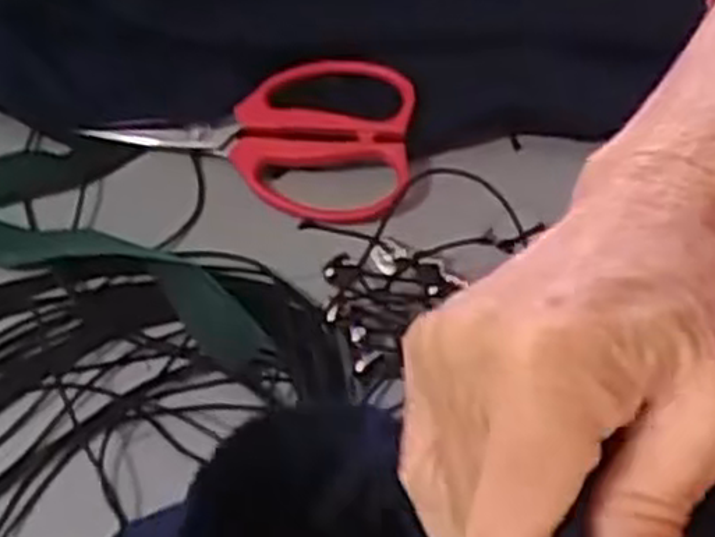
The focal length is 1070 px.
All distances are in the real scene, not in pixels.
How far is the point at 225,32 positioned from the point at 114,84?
9.0cm

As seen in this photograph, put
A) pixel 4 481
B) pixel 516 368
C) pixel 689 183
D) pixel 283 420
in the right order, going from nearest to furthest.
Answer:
pixel 516 368 → pixel 689 183 → pixel 283 420 → pixel 4 481

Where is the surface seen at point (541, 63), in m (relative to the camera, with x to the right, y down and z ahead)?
(0.097, -0.108, 0.568)

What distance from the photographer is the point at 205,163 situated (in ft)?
1.885

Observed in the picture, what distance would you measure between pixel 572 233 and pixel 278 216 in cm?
32.3

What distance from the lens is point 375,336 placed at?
1.663 ft

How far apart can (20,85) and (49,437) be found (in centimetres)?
20.4

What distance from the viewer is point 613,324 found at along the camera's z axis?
216mm

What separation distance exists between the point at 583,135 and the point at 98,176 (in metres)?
0.263

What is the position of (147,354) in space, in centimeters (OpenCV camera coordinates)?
(-10.0, 4.1, 50.8)

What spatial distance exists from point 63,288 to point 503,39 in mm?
260

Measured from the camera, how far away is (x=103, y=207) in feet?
1.833

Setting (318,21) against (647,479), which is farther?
(318,21)

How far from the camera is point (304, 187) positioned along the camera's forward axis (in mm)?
566

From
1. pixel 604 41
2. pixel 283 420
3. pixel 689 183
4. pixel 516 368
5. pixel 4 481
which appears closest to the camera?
pixel 516 368

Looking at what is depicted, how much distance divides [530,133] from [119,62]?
9.08 inches

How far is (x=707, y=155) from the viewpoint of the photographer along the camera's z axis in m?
0.257

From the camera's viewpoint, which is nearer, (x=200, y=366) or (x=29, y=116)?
(x=200, y=366)

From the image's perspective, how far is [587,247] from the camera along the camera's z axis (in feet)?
0.777

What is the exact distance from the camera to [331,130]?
0.566 meters

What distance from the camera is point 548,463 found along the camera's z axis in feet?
0.691

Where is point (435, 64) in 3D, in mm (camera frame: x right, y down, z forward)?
(42, -110, 578)

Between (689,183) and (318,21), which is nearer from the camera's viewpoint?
(689,183)
